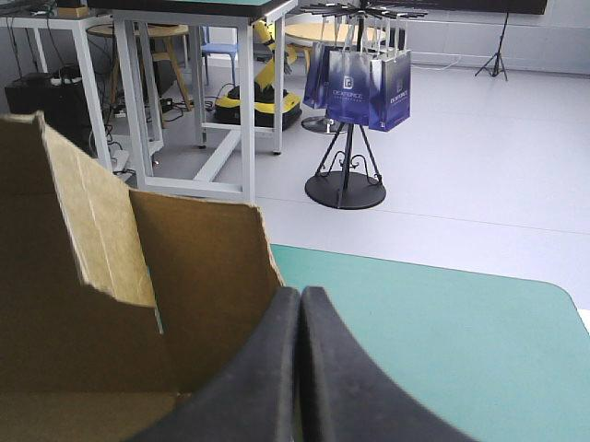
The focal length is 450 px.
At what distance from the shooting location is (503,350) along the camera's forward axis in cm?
60.9

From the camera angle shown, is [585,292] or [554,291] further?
[585,292]

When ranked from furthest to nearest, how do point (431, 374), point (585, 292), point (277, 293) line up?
1. point (585, 292)
2. point (431, 374)
3. point (277, 293)

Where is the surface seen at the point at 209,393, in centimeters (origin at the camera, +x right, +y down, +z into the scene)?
(-1.3, 3.1, 7.3)

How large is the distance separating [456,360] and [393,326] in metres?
0.092

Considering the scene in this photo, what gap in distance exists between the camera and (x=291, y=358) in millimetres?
87

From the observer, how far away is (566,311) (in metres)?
0.678

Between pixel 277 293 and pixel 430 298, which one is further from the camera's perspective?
pixel 430 298

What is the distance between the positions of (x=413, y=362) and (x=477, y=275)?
235mm

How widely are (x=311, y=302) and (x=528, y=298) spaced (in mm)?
704

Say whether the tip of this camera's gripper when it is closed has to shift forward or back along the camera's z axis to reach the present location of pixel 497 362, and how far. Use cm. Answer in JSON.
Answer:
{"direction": "forward", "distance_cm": 46.9}

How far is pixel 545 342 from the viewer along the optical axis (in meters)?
0.624

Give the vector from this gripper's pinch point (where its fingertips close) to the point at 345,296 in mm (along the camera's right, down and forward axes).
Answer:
(77, 117, 573)

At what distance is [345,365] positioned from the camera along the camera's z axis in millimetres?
82

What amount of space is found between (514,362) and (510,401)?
6.6 cm

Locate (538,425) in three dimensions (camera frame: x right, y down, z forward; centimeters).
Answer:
(27.3, 25.3, 51.2)

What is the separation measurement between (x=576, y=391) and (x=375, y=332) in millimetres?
246

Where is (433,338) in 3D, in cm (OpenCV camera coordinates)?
(19.0, 19.0, 62.5)

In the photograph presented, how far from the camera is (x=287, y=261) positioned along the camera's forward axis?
773 mm

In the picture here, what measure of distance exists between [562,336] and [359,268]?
0.300 m

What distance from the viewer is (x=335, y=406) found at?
0.068 meters

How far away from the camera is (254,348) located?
0.285 feet

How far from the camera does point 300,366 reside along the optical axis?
10.1 centimetres

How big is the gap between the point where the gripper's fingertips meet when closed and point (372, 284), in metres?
0.624

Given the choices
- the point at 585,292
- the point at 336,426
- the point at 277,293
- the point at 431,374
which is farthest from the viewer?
the point at 585,292

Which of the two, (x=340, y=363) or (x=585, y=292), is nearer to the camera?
(x=340, y=363)
